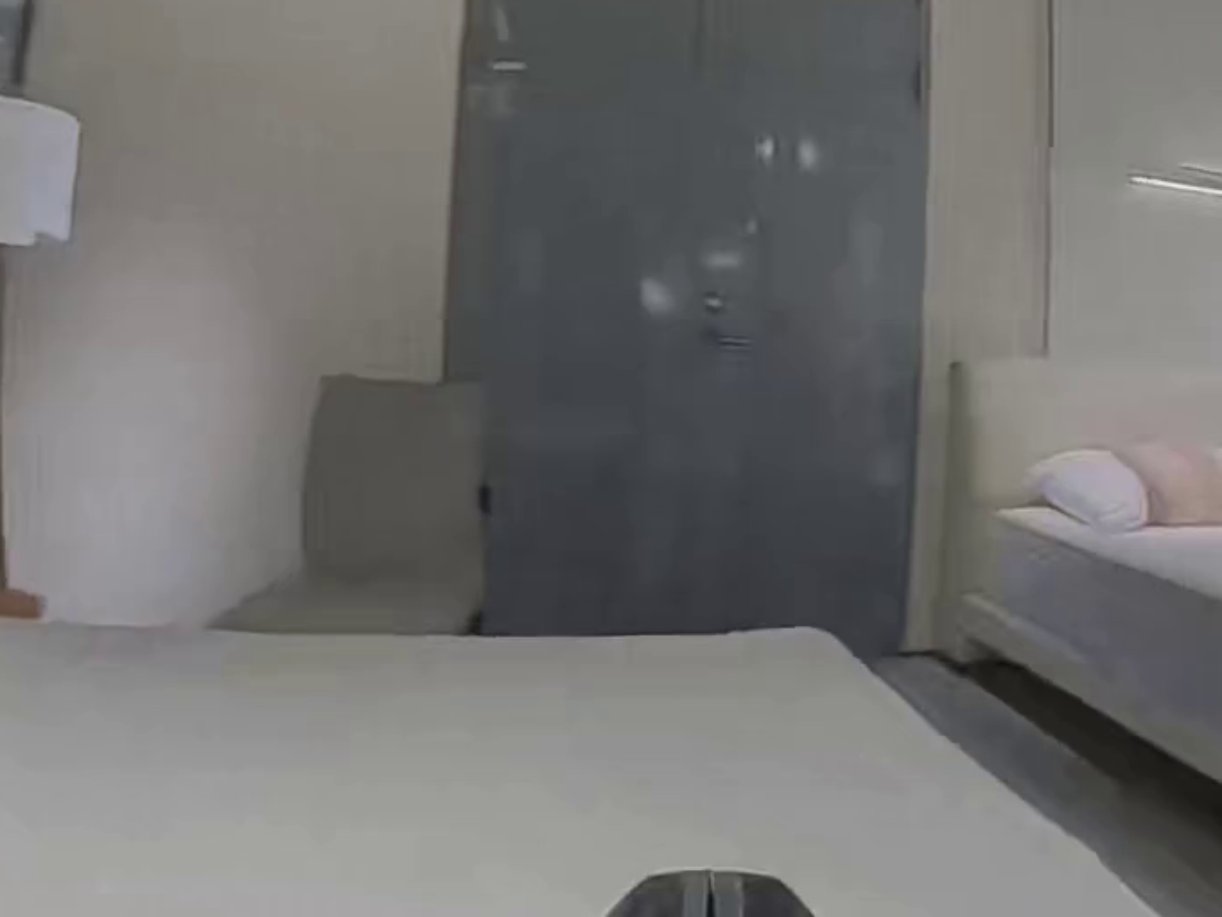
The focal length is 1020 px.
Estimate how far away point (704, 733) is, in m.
1.025
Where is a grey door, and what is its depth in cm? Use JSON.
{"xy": [697, 268], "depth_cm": 296.3}
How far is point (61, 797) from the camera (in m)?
0.714
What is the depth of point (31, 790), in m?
0.717
